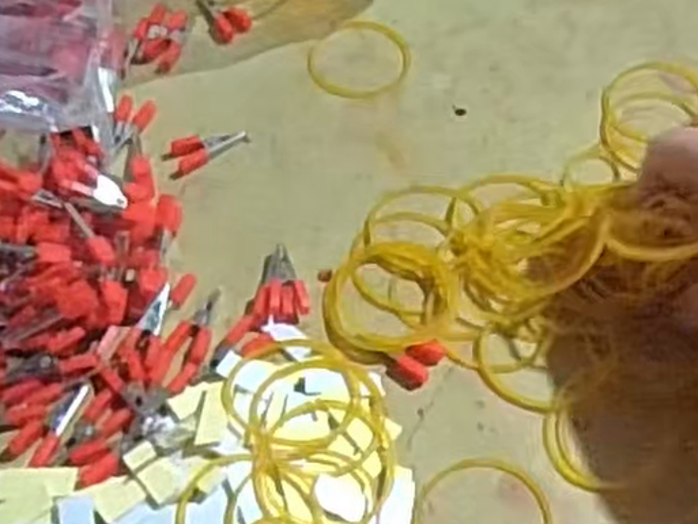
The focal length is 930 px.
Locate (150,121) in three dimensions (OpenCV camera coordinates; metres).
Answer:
(-0.089, -0.063, 0.423)

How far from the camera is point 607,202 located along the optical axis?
38.9 cm

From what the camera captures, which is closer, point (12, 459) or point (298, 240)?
point (12, 459)

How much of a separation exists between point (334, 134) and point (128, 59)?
0.341 ft

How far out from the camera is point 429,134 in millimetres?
423

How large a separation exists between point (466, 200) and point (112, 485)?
183mm

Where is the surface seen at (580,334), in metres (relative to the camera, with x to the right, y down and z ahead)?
(0.091, 0.028, 0.363)

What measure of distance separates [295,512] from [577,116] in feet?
0.732

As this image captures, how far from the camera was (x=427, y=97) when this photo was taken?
1.427 feet

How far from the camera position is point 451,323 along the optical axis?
37.0cm

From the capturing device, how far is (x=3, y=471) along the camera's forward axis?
0.335 m

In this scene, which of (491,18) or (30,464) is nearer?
(30,464)

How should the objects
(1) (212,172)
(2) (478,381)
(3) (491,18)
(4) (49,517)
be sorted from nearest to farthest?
(4) (49,517), (2) (478,381), (1) (212,172), (3) (491,18)

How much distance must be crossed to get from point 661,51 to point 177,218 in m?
0.245

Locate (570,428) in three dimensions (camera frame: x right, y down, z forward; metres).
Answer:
(0.083, 0.062, 0.347)

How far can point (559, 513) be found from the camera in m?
0.331

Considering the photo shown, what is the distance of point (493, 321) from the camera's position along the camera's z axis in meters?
0.370

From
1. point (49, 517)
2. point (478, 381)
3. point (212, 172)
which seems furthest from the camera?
point (212, 172)

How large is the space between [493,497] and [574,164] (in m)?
0.158

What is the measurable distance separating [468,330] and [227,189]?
0.122m

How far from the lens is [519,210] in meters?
0.396

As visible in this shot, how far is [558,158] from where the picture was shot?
1.361 feet

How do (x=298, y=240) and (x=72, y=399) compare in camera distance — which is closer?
(x=72, y=399)
